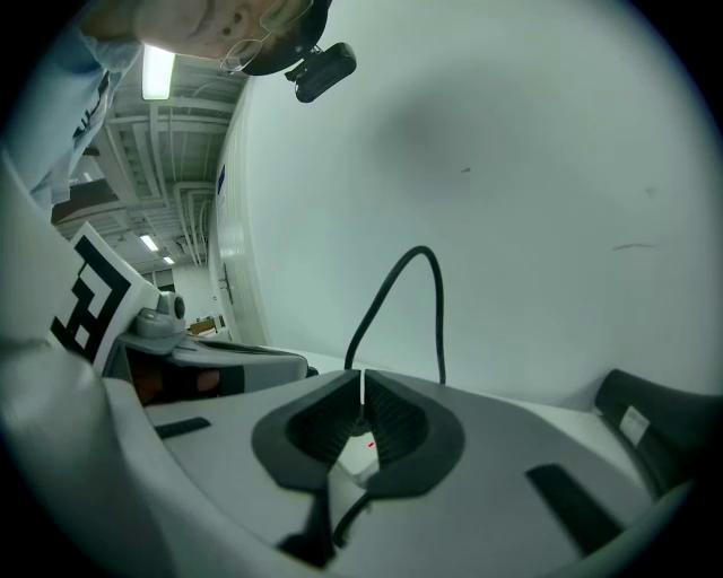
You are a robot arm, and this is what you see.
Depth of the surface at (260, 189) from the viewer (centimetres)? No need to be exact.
The camera is 42 centimetres from the surface at (260, 189).
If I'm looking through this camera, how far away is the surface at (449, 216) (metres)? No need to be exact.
It's roughly 0.14 metres from the lens.
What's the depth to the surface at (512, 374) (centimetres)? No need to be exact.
Around 13 centimetres.
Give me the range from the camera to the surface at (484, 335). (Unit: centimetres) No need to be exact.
14 centimetres from the camera.
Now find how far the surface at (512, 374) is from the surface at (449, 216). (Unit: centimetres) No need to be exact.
17 centimetres or so.
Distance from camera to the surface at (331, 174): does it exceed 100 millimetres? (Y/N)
Y
